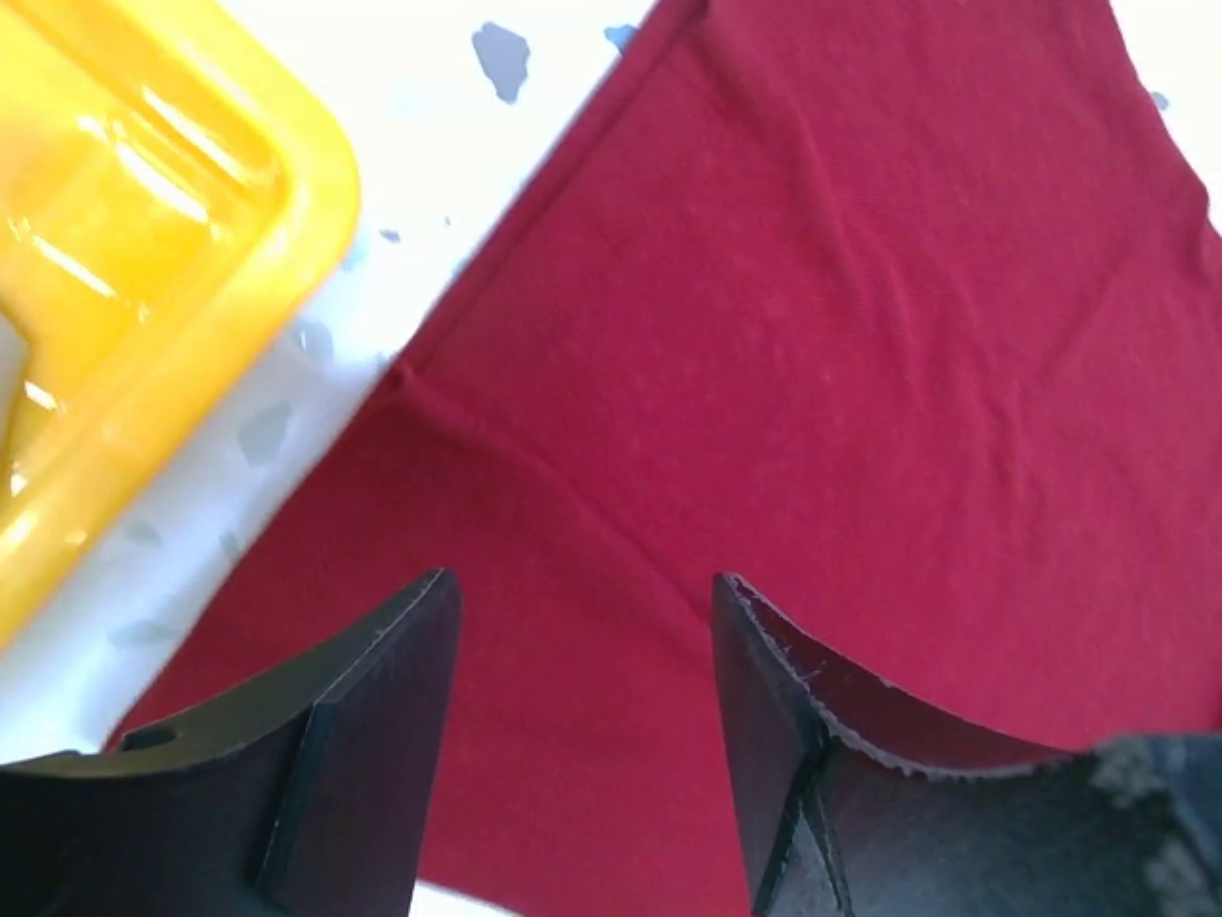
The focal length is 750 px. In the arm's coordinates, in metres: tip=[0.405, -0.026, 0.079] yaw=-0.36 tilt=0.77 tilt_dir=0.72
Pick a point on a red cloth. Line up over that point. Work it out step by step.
Red cloth: pixel (842, 319)
Where the gripper would land: (493, 514)
Gap right in the picture ≈ 0.118 m
Gap up in the picture ≈ 0.055 m
Picture right, in the arm's axes = (cos(yaw), sin(yaw)) = (cos(-0.36), sin(-0.36)) = (0.936, -0.352)
Picture up, in the arm's axes = (-sin(yaw), cos(yaw)) = (0.352, 0.936)
Move = gap right * picture right + gap up * picture up = 0.118 * (0.936, -0.352) + 0.055 * (0.352, 0.936) = (0.130, 0.010) m
New position = tip + move = (0.405, -0.026) + (0.130, 0.010) = (0.535, -0.016) m
Length of the move = sqrt(0.130^2 + 0.010^2) = 0.130 m
Lined up before moving (within 0.02 m)? 0.130 >= 0.02, so no
